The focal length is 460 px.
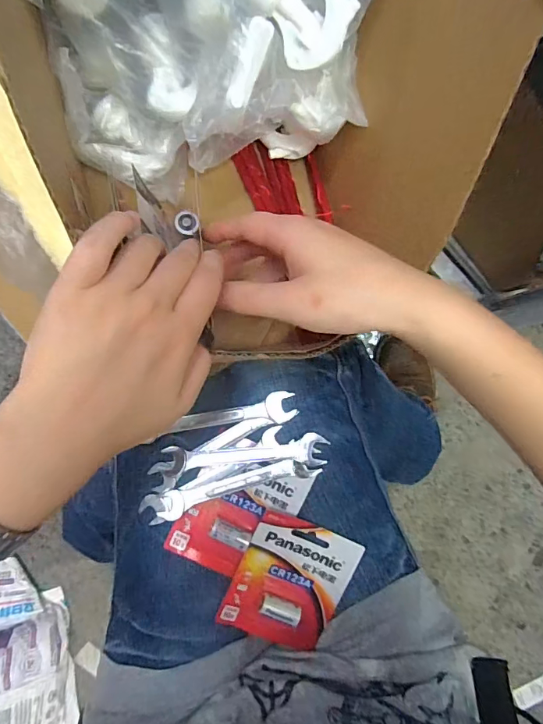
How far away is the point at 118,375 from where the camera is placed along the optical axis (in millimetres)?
208

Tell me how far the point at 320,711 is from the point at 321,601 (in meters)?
0.076

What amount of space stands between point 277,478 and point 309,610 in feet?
0.388

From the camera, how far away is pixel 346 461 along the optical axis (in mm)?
395

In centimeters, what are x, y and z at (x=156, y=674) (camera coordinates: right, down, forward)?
(-9.7, 26.3, 38.4)

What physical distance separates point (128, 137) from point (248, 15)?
0.133m

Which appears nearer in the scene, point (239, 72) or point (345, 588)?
point (239, 72)

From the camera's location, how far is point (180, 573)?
0.388 metres

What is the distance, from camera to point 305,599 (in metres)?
0.392

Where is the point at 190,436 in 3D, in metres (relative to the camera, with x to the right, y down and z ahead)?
(-0.069, 0.064, 0.391)

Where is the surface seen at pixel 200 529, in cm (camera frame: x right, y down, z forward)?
(-6.0, 14.3, 38.8)

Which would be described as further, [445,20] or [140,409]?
[445,20]

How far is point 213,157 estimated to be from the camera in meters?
0.359

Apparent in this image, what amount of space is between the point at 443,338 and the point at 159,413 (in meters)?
0.144

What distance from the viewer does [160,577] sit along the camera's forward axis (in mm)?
390

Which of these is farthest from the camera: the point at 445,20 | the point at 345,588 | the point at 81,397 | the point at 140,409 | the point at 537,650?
the point at 537,650

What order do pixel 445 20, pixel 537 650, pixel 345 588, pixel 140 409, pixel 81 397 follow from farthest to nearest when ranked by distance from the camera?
pixel 537 650
pixel 345 588
pixel 445 20
pixel 140 409
pixel 81 397

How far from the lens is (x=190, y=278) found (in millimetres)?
240

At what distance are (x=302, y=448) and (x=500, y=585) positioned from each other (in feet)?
2.199

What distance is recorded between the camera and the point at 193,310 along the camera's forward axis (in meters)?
0.233

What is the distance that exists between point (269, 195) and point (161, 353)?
222 millimetres

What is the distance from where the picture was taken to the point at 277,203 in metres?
0.388
